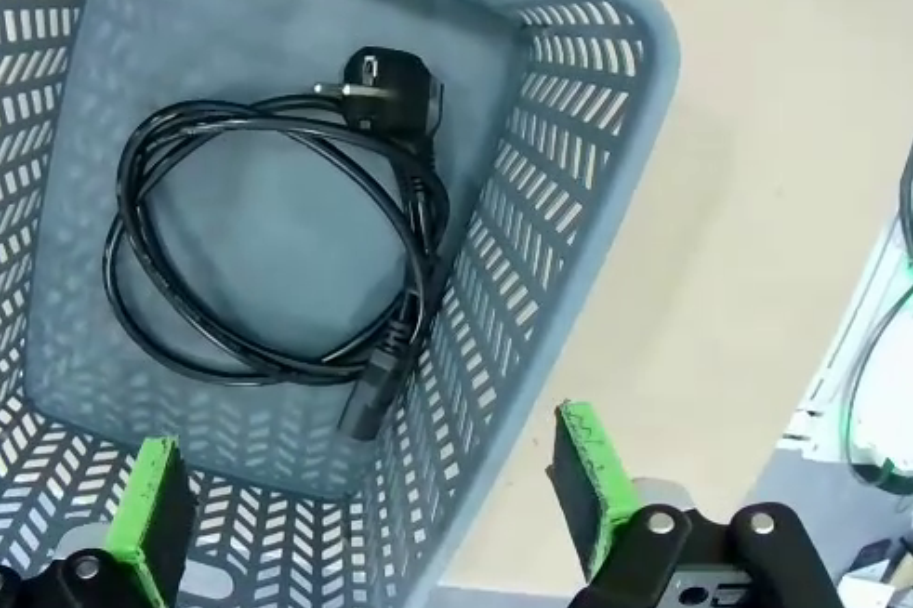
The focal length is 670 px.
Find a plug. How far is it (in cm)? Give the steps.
Position in the image: (389, 90)
Endpoints: (352, 58), (426, 136)
Span in pixels = √((426 − 352)² + (136 − 58)²) = 108 px
True span ≈ 4.4 cm
Depth = focal length × true span / span in pixels = 670 × 4.4 / 108 = 27.3 cm
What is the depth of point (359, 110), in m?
0.270
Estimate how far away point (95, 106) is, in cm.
29.4
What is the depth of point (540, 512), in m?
0.383
